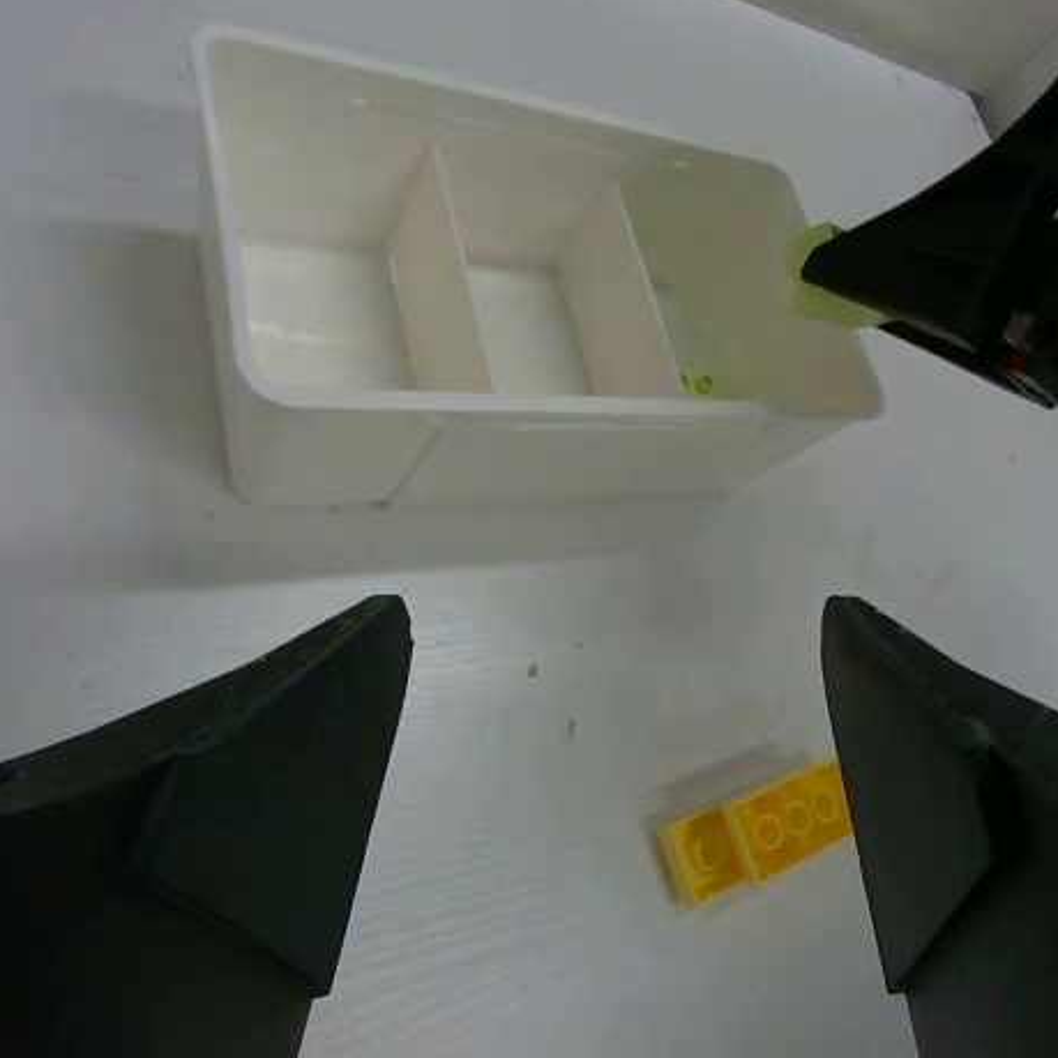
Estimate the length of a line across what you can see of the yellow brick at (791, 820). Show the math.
Actual size ≈ 3.1 cm
Edges: (777, 785), (808, 859)
Apparent size = √((808 - 777)² + (859 - 785)²) = 80 px
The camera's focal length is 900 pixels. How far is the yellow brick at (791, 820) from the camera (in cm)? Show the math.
Depth = focal length × actual size / apparent size = 900 × 3.1 / 80 = 34.9 cm
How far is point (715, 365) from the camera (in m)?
0.469
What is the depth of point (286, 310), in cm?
35.7
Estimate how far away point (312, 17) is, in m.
0.435
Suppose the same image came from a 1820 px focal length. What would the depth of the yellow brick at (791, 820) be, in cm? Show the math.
Depth = focal length × actual size / apparent size = 1820 × 3.1 / 80 = 70.5 cm
